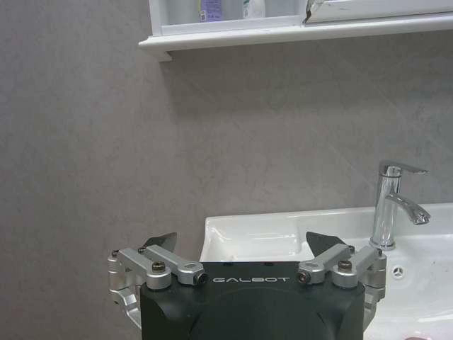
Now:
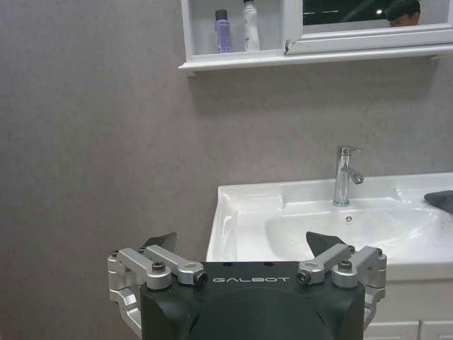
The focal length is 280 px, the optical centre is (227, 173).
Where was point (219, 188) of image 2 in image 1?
[208, 220]
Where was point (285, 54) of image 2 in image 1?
[305, 22]
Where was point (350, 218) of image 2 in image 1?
[399, 271]
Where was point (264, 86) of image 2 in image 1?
[271, 74]
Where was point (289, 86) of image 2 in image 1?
[307, 75]
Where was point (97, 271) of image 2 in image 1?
[43, 329]
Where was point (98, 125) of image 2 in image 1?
[36, 131]
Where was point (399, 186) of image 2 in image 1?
out of view
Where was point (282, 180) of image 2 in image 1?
[296, 208]
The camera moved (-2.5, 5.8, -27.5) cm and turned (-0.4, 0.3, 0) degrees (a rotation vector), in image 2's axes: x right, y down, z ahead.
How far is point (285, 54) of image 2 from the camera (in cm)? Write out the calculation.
Match in image 1: (305, 22)
Lens distortion: small
Without the rotation = (305, 22) rotated by (0.4, -0.3, 0) degrees = (304, 20)
Shift in y = 20 - 54 = -34 px
Pixels from centre = 20 - 173 = -153 px
Depth = (focal length * move down - pixels from centre * move ahead) / shift = (280 * 5.8 - (-153) * (-27.5)) / (-34) = (1624 - 4207.5) / (-34) = -2583.5 / (-34) = 76.0 cm
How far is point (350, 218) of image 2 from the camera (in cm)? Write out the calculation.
Match in image 1: (399, 271)
Lens distortion: small
Without the rotation = (399, 271) rotated by (0.4, -0.3, 0) degrees = (397, 269)
Shift in y = 269 - 218 = 51 px
Pixels from centre = 269 - 173 = 96 px
Depth = (focal length * move down - pixels from centre * move ahead) / shift = (280 * 5.8 - 96 * (-27.5)) / 51 = (1624 - (-2640)) / 51 = 4264 / 51 = 83.6 cm
